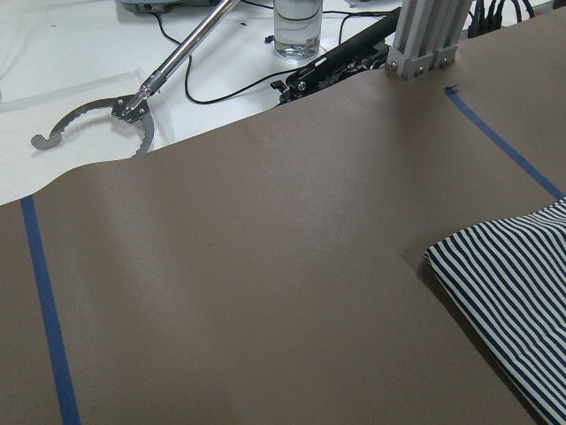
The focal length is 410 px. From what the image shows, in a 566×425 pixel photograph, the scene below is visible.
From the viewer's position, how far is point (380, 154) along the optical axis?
0.370 metres

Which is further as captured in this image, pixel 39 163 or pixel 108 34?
pixel 108 34

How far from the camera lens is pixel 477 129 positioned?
1.264 ft

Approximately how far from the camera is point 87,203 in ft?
1.125

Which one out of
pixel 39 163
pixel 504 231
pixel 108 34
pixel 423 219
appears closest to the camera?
pixel 504 231

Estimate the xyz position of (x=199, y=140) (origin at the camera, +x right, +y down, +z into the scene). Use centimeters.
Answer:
(-7.8, -6.9, 38.3)

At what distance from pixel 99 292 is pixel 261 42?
48.7 centimetres

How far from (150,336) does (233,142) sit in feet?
0.607

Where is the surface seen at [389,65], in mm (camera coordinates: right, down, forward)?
(110, -156, 428)

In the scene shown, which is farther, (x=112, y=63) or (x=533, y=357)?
(x=112, y=63)

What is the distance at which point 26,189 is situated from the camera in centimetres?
48.4

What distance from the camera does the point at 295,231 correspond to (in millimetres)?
326

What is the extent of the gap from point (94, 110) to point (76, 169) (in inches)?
9.10

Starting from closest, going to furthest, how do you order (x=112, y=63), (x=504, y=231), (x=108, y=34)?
(x=504, y=231), (x=112, y=63), (x=108, y=34)

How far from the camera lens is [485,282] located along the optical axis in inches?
11.43

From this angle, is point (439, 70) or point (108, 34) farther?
point (108, 34)

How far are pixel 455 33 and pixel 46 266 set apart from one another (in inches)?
16.52

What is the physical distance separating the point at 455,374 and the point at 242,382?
5.39 inches

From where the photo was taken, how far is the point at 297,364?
26.9 cm

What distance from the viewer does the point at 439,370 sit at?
265mm

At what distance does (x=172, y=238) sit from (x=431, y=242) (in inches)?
7.97

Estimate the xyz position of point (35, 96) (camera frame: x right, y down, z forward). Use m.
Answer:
(-0.349, -0.166, 0.578)

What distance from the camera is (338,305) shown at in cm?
29.1
